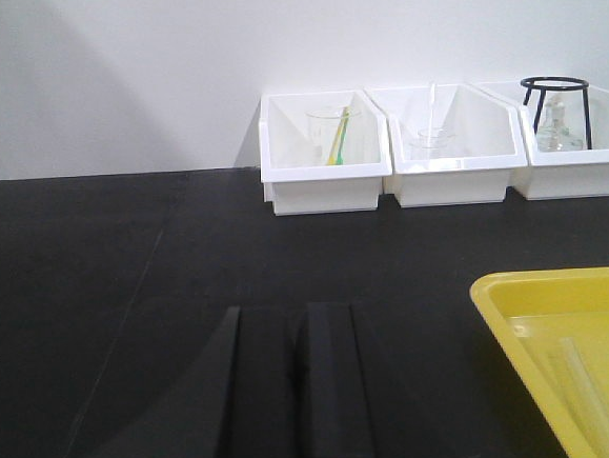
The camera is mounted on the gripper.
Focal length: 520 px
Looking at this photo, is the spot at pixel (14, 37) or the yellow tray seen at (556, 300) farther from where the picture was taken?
The spot at pixel (14, 37)
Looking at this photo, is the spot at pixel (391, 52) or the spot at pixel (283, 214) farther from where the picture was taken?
The spot at pixel (391, 52)
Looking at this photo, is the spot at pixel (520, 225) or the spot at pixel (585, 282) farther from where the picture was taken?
The spot at pixel (520, 225)
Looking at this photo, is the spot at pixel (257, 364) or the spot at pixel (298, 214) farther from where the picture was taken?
The spot at pixel (298, 214)
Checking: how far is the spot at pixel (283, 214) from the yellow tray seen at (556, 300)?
323 mm
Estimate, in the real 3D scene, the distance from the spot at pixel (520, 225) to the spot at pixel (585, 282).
174 mm
